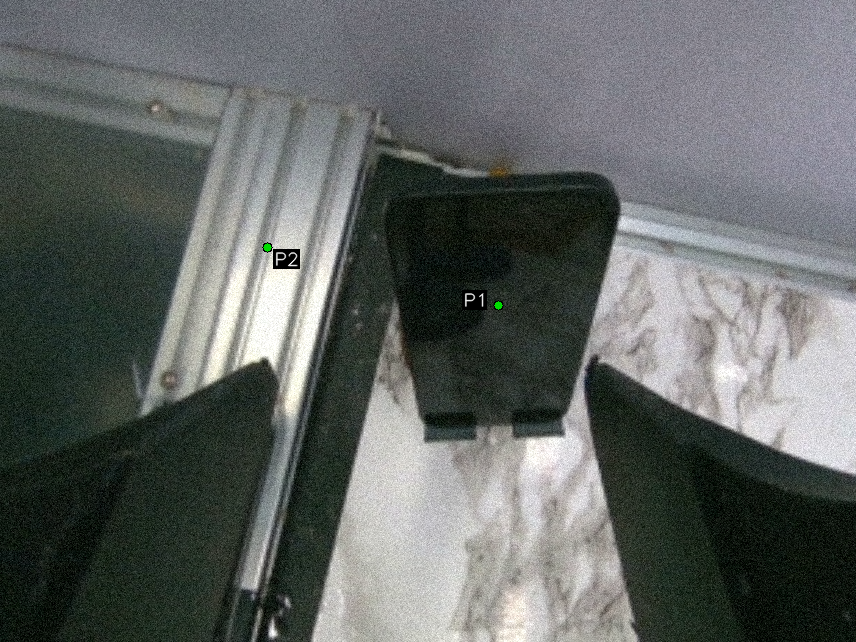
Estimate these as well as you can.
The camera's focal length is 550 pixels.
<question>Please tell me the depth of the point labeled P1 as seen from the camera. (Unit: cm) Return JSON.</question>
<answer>{"result_cm": 19.6}</answer>
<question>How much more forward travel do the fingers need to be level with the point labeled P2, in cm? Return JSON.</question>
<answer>{"result_cm": 15.3}</answer>
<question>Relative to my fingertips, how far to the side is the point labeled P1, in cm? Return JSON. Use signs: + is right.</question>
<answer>{"right_cm": 2.3}</answer>
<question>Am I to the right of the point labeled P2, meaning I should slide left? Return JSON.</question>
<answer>{"result": true}</answer>
